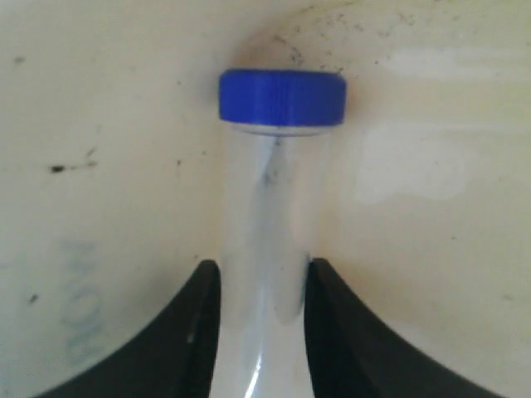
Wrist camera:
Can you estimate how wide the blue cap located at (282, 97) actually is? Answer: 1.3 centimeters.
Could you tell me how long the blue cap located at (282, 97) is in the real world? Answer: 3.2 centimeters.
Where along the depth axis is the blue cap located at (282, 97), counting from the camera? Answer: 9.5 centimeters.
